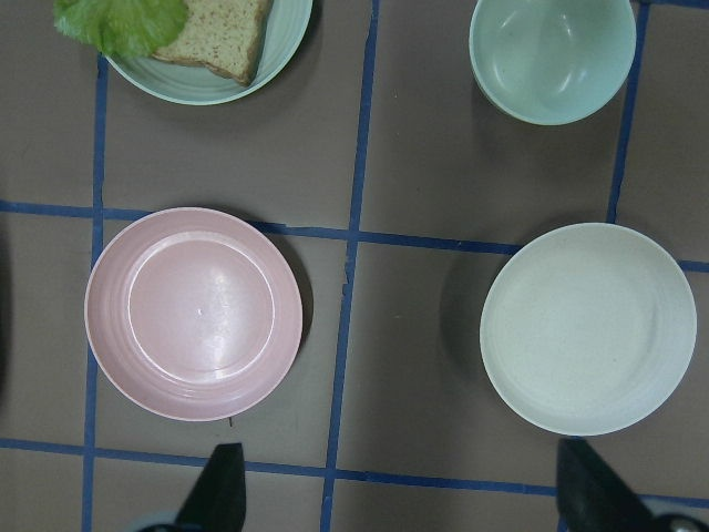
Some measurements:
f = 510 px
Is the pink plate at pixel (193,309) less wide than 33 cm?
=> yes
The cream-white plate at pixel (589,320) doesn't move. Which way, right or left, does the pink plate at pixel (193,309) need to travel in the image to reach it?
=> right
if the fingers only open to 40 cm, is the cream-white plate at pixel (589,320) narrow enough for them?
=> yes
